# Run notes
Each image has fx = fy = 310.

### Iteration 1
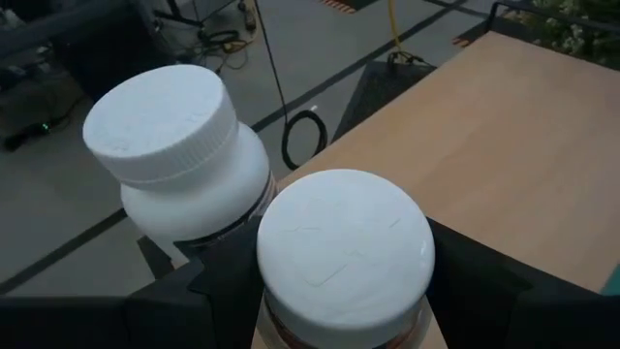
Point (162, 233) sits 118 millimetres from the camera.

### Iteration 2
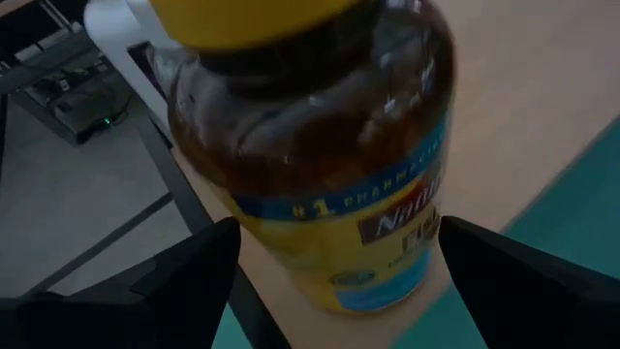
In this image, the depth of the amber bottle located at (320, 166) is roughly 62 millimetres.

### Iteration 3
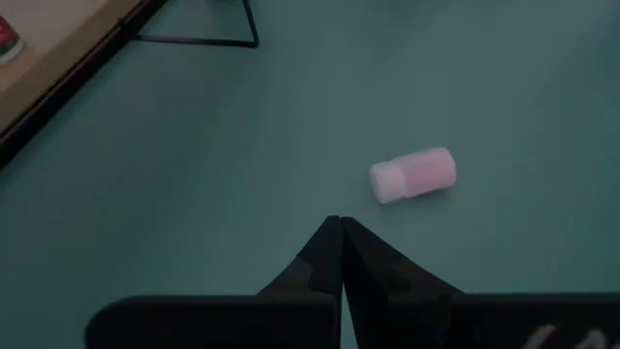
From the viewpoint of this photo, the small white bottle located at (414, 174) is 240 millimetres away.

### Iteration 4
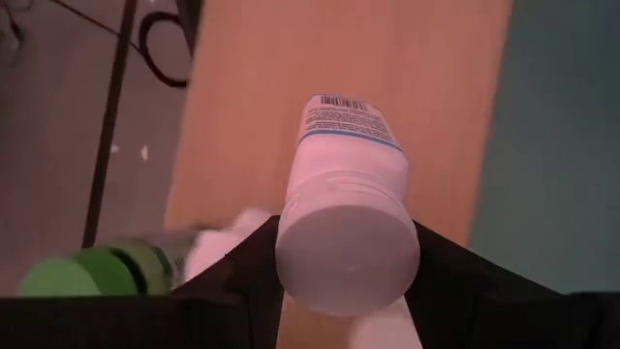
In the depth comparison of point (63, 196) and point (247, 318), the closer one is point (247, 318).
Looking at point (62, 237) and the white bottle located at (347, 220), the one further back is point (62, 237).
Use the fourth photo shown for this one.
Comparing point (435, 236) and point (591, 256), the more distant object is point (591, 256).

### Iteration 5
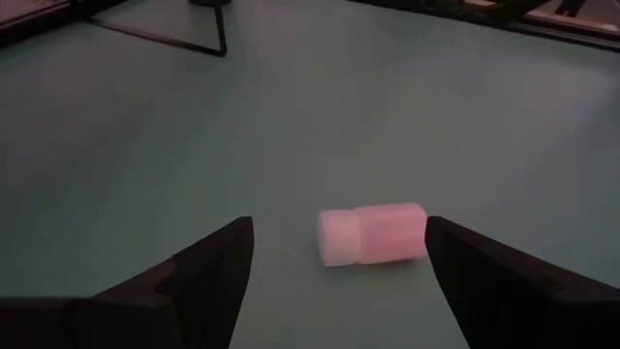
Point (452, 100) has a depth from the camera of 325 millimetres.
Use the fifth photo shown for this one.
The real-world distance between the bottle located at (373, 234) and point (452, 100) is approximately 217 millimetres.

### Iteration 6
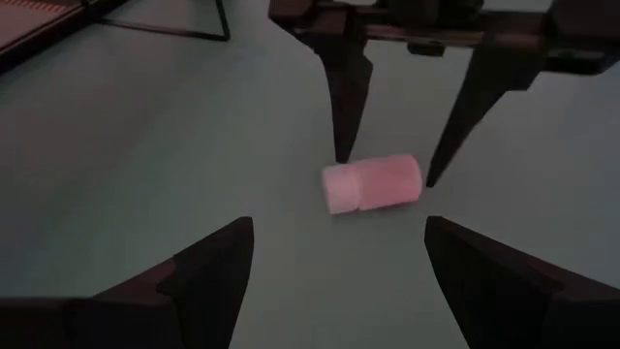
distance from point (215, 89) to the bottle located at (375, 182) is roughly 198 millimetres
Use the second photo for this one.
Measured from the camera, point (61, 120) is 2300 millimetres away.
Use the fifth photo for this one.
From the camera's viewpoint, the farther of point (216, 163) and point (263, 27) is point (263, 27).
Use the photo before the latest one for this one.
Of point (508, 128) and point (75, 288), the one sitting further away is point (508, 128).
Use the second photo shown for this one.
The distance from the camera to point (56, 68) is 2059 millimetres.
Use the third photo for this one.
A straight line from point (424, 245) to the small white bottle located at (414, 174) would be 54 millimetres long.
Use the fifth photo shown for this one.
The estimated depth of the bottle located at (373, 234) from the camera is 176 millimetres.
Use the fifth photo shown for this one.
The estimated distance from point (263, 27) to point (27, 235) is 335 millimetres.
